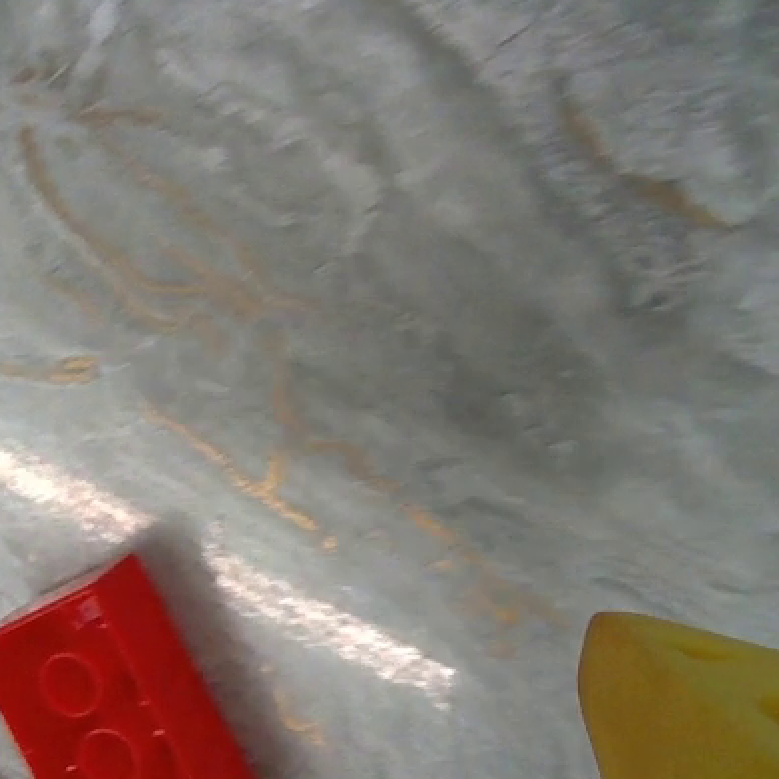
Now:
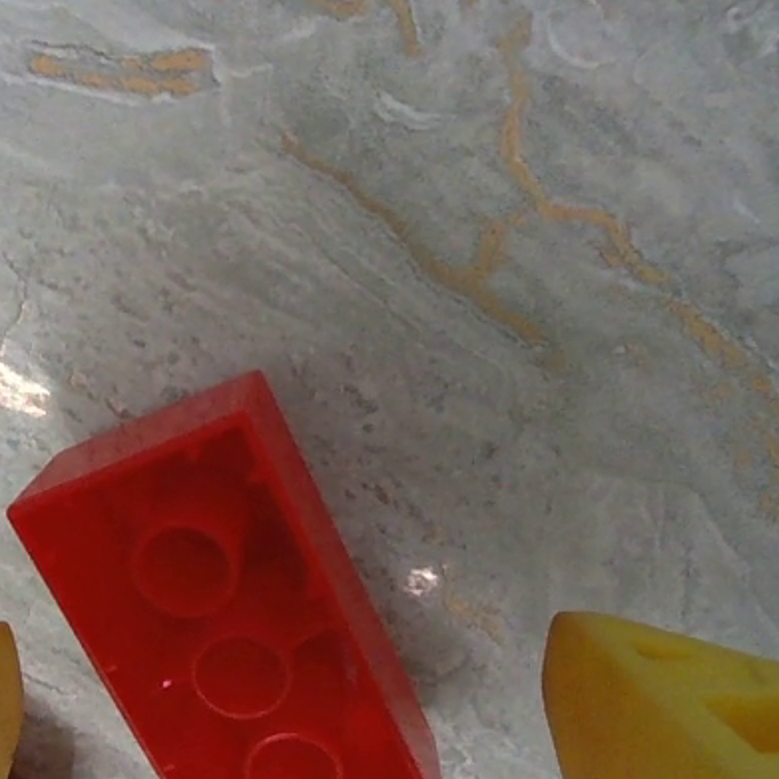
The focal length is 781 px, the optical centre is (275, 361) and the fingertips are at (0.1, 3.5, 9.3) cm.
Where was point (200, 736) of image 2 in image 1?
out of view
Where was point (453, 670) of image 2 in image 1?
[294, 772]
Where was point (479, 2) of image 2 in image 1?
[248, 321]
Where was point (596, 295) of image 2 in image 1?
[349, 499]
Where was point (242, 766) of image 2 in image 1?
out of view
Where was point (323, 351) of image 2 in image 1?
[179, 537]
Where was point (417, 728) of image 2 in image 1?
out of view
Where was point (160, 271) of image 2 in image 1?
[78, 487]
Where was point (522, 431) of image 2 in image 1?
[312, 594]
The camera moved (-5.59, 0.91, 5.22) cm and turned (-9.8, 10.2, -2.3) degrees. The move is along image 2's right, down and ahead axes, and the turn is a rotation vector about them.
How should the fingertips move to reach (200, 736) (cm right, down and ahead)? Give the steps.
Match in image 1: out of view, so can't triangulate
Depth ≈ 10.0 cm
Right of the camera = (x − centre x) × depth ÷ focal length = (200 − 275) × 10.0 ÷ 781 = -1.0 cm
Down from the camera = (y − centre y) × depth ÷ focal length = (736 − 361) × 10.0 ÷ 781 = 4.8 cm
Offset = (right, down, depth) − fingertips = (-1.0, 4.8, 10.0) − (0.1, 3.5, 9.3) = (-1.1, 1.3, 0.7) cm
Between the fingers? maybe
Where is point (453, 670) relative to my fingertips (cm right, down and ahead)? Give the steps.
Match in image 1: (294, 772)
Lens distortion: small
Corrected for the turn = (294, 772) rotated by (9.8, -10.2, 2.3) degrees = (144, 616)
Disparity in x = 144 − 453 = -309 px
Pixels from centre = 144 − 275 = -131 px
Depth = (focal length × move right − pixels from centre × move ahead) ÷ disparity = (781 × (-5.59) − (-131) × 5.22) ÷ (-309) = (-4365.79 − (-683.82)) ÷ (-309) = -3681.97 ÷ (-309) = 11.9 cm
Right of the camera = (x − centre x) × depth ÷ focal length = (453 − 275) × 11.9 ÷ 781 = 2.7 cm
Down from the camera = (y − centre y) × depth ÷ focal length = (670 − 361) × 11.9 ÷ 781 = 4.7 cm
Offset = (right, down, depth) − fingertips = (2.7, 4.7, 11.9) − (0.1, 3.5, 9.3) = (2.6, 1.2, 2.6) cm
Between the fingers? no
